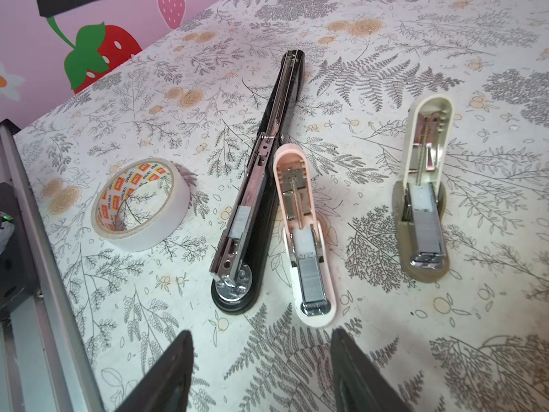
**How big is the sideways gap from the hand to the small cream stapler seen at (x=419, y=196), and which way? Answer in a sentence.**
Seen from the wrist camera, the small cream stapler seen at (x=419, y=196) is offset from the fingertips by 0.11 m to the right.

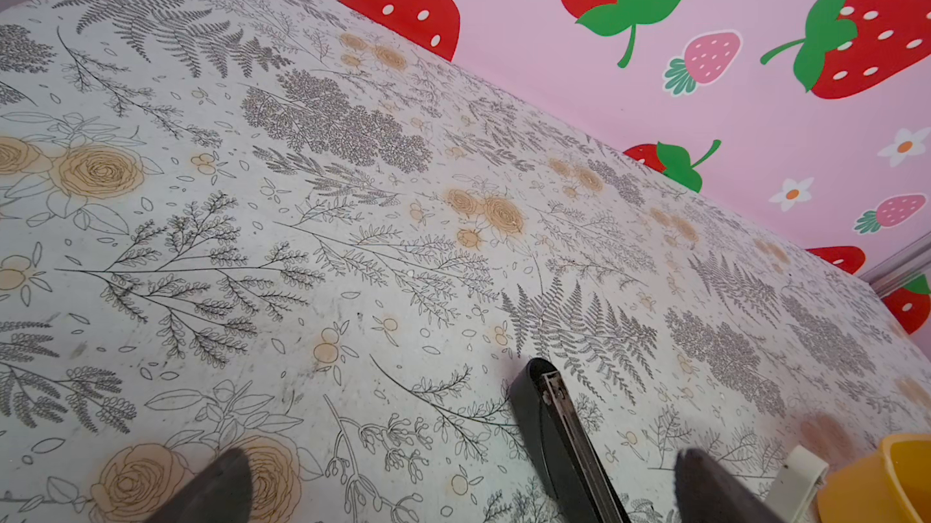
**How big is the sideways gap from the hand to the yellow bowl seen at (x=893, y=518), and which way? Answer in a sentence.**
Seen from the wrist camera, the yellow bowl seen at (x=893, y=518) is offset from the fingertips by 0.28 m to the right.

